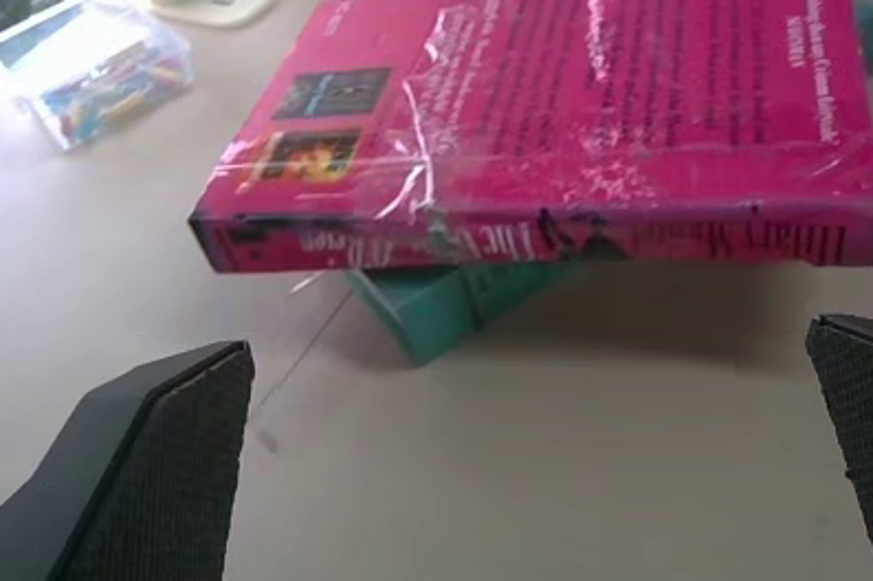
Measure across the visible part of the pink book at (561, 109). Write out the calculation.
Physical span: about 21.7 cm
Opposite edges: (252, 114), (870, 105)
Span in pixels = sqrt((870 - 252)^2 + (114 - 105)^2) = 618 px
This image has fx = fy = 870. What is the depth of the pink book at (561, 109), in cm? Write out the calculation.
Depth = focal length * physical span / span in pixels = 870 * 21.7 / 618 = 30.5 cm
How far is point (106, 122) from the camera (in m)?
0.488
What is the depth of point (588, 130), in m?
0.282
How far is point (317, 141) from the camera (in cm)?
31.4
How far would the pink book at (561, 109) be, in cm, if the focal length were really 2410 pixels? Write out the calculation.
Depth = focal length * physical span / span in pixels = 2410 * 21.7 / 618 = 84.6 cm
